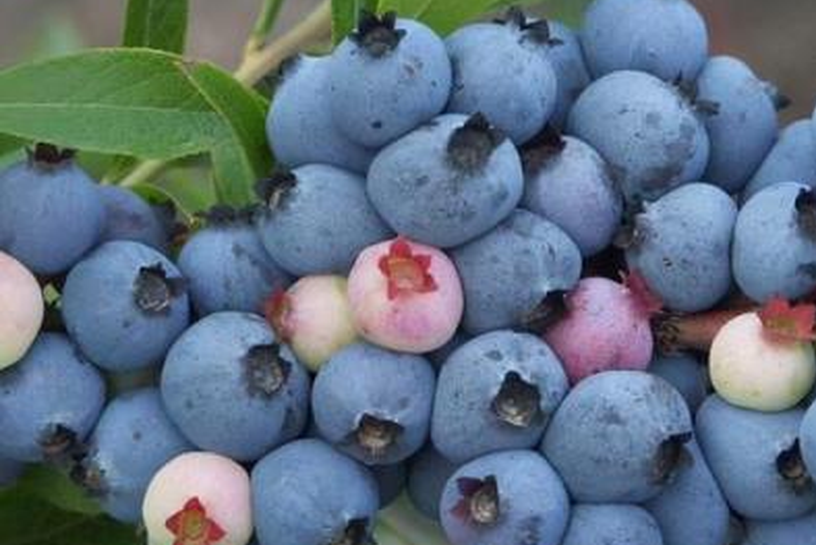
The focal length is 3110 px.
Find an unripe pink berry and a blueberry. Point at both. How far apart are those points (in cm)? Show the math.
Unripe pink berry: pixel (197, 517), depth ~ 33.4 cm
Blueberry: pixel (446, 181), depth ~ 33.1 cm
Difference in the image plane ~ 4.5 cm
Depth difference = 33.4 - 33.1 = 0.3 cm
Straight-line distance = sqrt(difference in the image plane**2 + depth difference**2) = sqrt(4.5**2 + 0.3**2) = 4.5 cm
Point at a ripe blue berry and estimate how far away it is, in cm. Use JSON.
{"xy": [313, 506], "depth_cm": 33.4}
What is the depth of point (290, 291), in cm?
34.0
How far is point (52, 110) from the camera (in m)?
0.356
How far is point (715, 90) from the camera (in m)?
0.357
